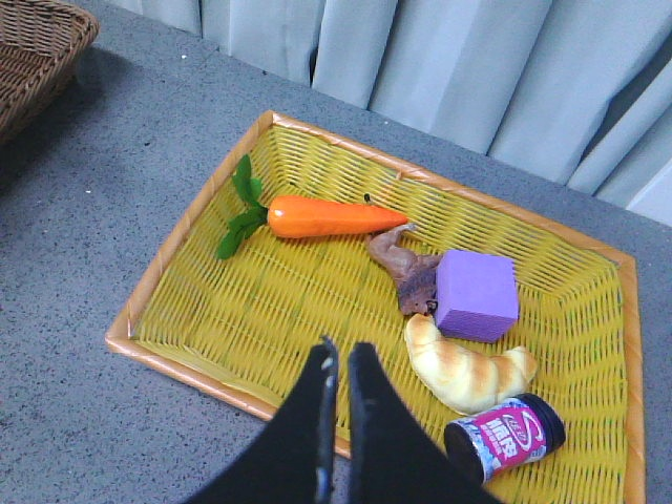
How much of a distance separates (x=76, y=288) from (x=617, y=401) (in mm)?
452

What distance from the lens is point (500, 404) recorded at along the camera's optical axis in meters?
0.405

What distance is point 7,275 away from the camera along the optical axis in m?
0.438

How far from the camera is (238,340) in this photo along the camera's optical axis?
1.421ft

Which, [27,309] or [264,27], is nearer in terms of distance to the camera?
[27,309]

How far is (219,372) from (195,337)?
0.052 m

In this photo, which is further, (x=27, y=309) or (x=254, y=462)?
(x=27, y=309)

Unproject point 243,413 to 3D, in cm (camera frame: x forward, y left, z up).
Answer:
(40.8, 7.7, -13.6)

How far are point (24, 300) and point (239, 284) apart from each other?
0.174 meters

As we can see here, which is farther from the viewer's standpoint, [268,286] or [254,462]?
[268,286]

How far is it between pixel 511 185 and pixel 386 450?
0.600 meters

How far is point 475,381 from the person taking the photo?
0.411 meters

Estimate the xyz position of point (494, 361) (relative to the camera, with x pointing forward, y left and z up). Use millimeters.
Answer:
(429, -128, -100)

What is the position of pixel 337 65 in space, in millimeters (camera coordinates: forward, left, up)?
(618, 3, 210)

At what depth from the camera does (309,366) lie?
0.322ft

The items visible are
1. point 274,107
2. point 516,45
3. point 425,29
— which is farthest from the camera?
point 274,107

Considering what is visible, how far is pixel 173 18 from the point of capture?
67.0cm

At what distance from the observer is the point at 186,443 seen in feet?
1.275

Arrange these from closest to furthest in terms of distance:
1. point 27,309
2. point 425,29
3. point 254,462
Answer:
1. point 254,462
2. point 27,309
3. point 425,29

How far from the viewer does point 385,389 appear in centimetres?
9.0

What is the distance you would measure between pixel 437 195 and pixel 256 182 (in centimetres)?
17.8

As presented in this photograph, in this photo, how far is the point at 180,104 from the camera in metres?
0.599

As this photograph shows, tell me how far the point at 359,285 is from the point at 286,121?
18.2 cm
